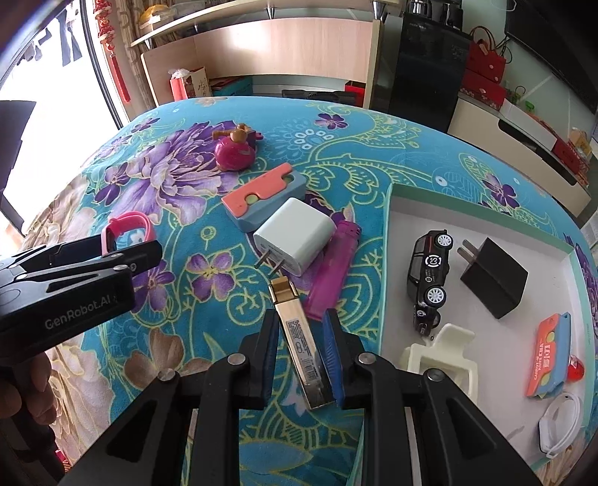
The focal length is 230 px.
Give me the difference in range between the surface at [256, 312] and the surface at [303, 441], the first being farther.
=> about 4.6 centimeters
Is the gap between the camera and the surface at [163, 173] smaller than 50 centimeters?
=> yep
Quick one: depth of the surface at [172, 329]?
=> about 13.7 centimeters
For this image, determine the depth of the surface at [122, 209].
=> about 20.7 centimeters
